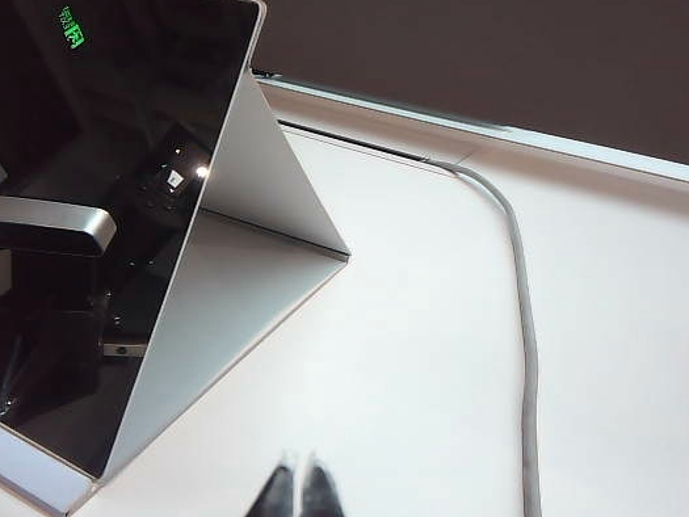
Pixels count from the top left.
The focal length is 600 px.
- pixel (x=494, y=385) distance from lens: 34 cm
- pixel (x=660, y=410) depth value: 34 cm
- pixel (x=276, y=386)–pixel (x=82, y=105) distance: 17 cm
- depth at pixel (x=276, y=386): 33 cm
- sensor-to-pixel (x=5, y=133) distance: 31 cm
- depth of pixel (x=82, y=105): 29 cm
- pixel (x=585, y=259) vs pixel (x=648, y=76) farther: pixel (x=648, y=76)
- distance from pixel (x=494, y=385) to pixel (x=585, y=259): 19 cm
